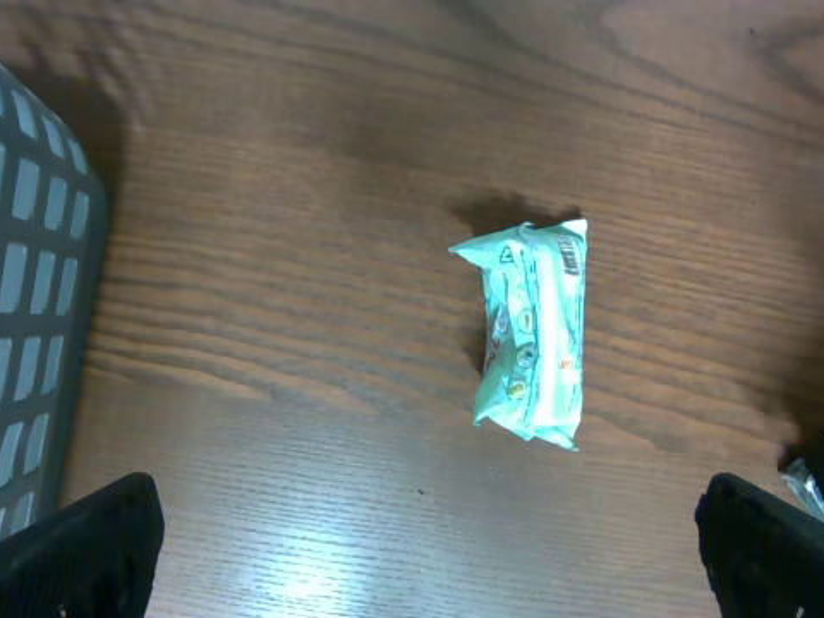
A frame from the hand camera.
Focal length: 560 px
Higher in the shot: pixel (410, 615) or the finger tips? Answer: The finger tips.
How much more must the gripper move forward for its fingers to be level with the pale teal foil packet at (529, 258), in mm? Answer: 195 millimeters.
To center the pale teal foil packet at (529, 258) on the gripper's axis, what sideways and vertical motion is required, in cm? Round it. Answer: 5 centimeters right; 3 centimeters down.
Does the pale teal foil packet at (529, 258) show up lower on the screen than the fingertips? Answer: No.
